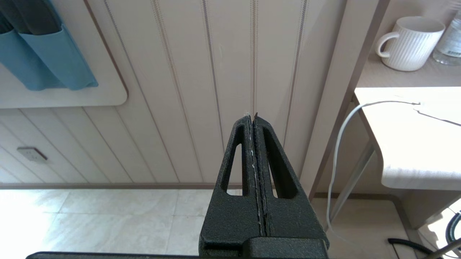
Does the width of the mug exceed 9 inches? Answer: no
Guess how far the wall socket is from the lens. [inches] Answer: 38.5 inches
